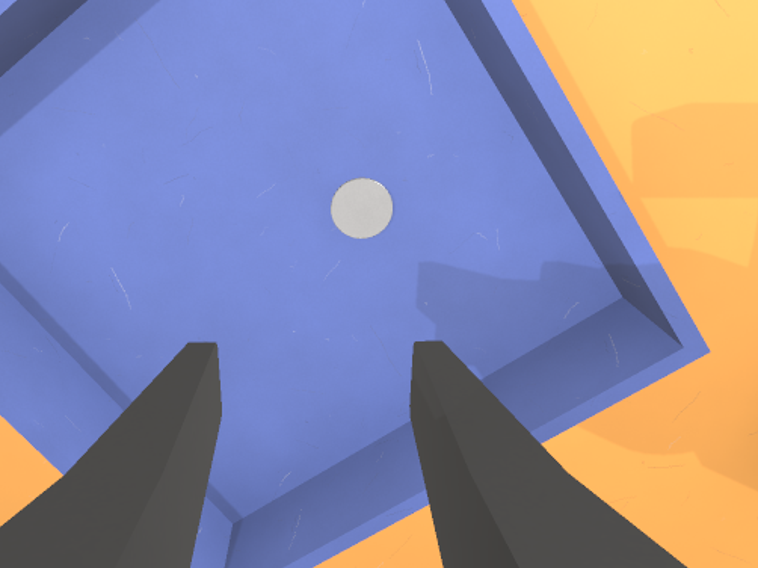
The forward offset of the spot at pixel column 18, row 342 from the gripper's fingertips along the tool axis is 10.2 cm.
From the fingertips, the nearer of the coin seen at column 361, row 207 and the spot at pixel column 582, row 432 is the coin seen at column 361, row 207.
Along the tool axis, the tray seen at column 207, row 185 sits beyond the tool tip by 11.8 cm.
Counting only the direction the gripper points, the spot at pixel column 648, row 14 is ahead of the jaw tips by 12.0 cm.
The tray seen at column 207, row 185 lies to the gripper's left.
